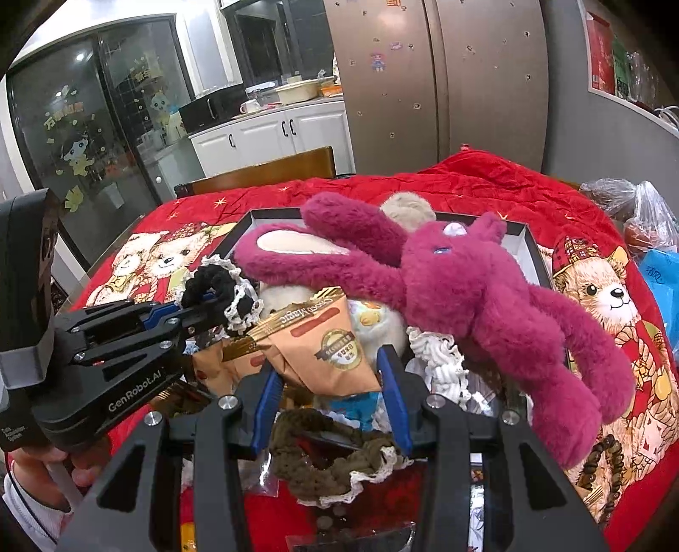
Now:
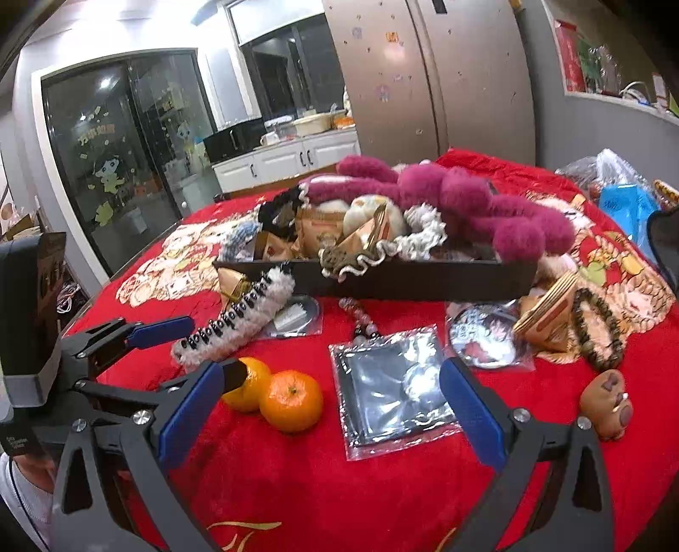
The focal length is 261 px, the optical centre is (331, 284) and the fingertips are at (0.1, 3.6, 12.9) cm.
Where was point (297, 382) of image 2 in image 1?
out of view
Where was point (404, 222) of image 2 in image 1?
[406, 342]
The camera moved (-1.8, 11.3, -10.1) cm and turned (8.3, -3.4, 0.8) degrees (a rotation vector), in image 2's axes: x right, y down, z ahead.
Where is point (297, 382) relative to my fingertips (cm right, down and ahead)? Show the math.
Same point in image 1: out of view, so can't triangulate
Depth ≈ 14.2 cm
Right of the camera ≈ -2.0 cm
Down from the camera ≈ 5.6 cm
From the fingertips = (right, down, depth) - fingertips = (-2.0, 5.6, 14.2) - (0.1, 3.6, 12.9) = (-2.1, 2.0, 1.3) cm
If I closed now, would that point be between the fingertips? no
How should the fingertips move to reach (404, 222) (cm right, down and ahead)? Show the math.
Same point in image 1: (406, 342)
Lens distortion: small
With the camera's turn undone = (406, 342) rotated by (-8.3, 3.4, -0.8) degrees = (428, 384)
Parallax in y = 384 - 222 = 162 px
Pixels from centre = 384 - 284 = 100 px
Depth = (focal length · move down - pixels from centre · move ahead) / parallax = (261 · 11.3 - 100 · (-10.1)) / 162 = (2949.3 - (-1010)) / 162 = 3959.3 / 162 = 24.4 cm
Right of the camera ≈ 7.1 cm
Down from the camera ≈ -6.0 cm
From the fingertips = (right, down, depth) - fingertips = (7.1, -6.0, 24.4) - (0.1, 3.6, 12.9) = (7.0, -9.6, 11.5) cm
If I closed now, would that point be between the fingertips? no
